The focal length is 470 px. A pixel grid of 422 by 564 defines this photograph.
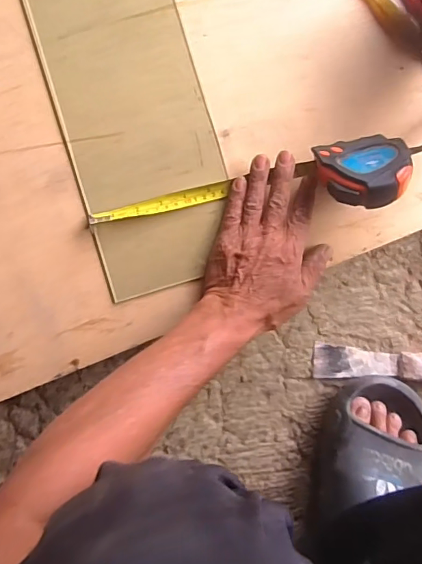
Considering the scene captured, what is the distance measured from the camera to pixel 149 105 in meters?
0.457

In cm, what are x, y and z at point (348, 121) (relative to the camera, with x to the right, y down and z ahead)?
(14.6, -17.2, 47.5)

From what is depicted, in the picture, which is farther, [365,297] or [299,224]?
[365,297]

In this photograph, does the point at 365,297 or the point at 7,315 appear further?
the point at 365,297

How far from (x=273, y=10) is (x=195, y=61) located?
0.100 meters

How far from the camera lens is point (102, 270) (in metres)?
0.478

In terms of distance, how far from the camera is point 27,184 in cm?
45.6

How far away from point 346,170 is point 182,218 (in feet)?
0.549

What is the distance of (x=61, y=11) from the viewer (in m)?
0.437

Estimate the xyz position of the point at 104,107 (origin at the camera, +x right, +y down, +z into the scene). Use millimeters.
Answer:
(-108, -180, 454)

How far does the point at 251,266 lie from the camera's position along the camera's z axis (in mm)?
451

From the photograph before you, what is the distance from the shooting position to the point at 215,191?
18.65 inches

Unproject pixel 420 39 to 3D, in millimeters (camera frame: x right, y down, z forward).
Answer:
(224, -260, 465)

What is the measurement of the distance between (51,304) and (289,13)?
390 mm

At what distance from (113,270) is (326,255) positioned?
21.8 centimetres

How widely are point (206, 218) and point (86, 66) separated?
0.641 ft

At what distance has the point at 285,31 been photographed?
46.2 cm

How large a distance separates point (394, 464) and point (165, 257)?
0.327 metres

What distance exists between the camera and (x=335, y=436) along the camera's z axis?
541 mm

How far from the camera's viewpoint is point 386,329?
0.565 meters

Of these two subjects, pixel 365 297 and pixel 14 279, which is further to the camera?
pixel 365 297
